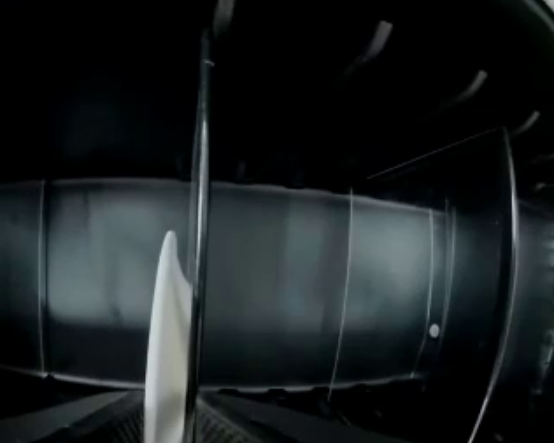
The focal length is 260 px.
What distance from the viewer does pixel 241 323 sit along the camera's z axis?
34.4cm

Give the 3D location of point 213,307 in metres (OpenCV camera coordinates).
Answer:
(-0.079, 0.113, 0.332)

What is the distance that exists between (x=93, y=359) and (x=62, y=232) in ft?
0.63

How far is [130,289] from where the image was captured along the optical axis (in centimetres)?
30.0

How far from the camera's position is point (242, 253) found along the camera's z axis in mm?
349

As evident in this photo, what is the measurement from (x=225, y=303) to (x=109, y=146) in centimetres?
24.1

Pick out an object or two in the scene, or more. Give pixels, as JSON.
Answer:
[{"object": "plate", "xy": [163, 356]}]

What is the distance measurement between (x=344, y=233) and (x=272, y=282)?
127 mm

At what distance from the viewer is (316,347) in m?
0.38

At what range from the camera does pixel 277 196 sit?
1.216 ft

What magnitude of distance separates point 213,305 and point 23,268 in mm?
279

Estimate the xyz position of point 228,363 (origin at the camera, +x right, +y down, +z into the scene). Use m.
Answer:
(-0.056, 0.196, 0.335)

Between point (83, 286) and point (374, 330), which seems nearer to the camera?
point (83, 286)

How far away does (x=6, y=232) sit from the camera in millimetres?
239

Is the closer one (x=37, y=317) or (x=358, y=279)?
(x=37, y=317)

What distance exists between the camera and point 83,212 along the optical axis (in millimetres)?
284

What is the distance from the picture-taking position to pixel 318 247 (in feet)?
1.27
